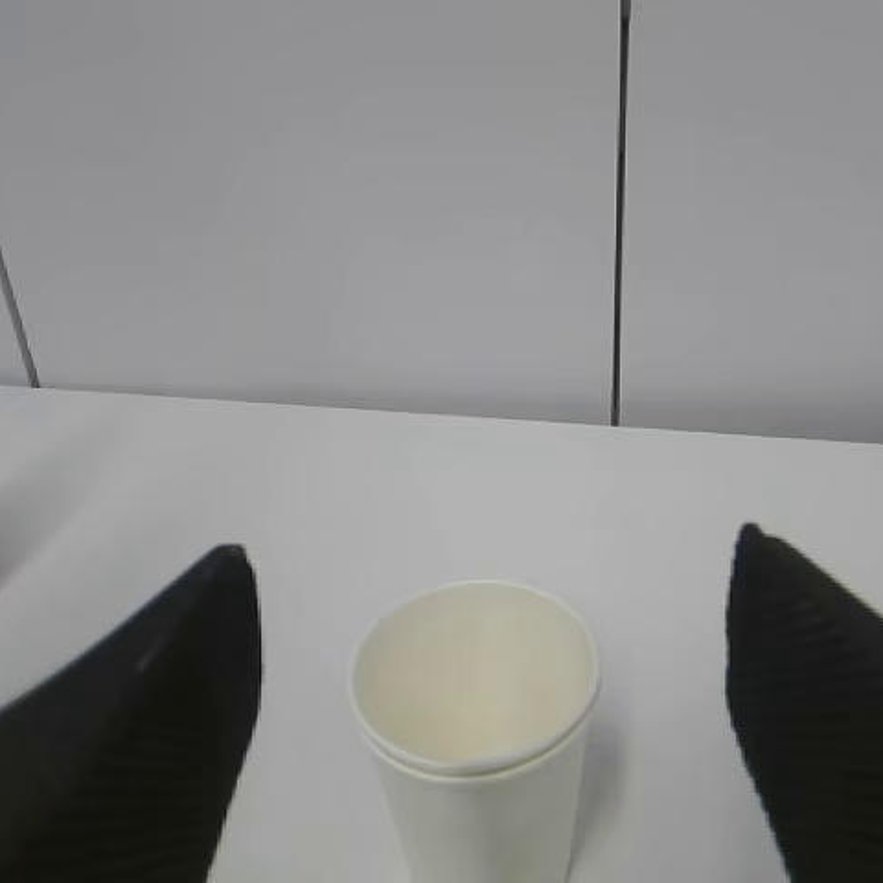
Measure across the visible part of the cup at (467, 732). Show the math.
True size ≈ 6.0 cm
Edge pixels: (363, 732), (585, 732)
Apparent size = 585 - 363 = 222 px
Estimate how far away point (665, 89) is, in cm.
46.9
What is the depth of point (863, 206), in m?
0.480
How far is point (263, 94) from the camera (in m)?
0.511
